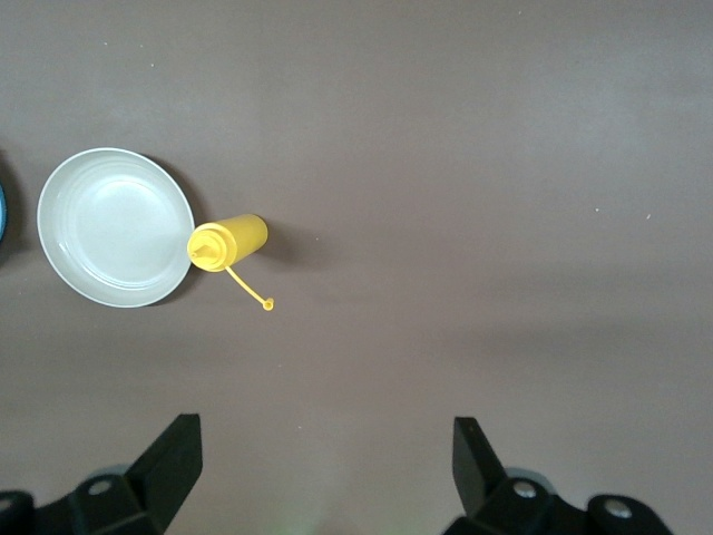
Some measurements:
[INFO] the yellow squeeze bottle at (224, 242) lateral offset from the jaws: 0.113 meters to the left
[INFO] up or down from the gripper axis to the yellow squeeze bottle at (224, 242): up
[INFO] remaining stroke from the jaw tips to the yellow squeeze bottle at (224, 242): 0.249 meters
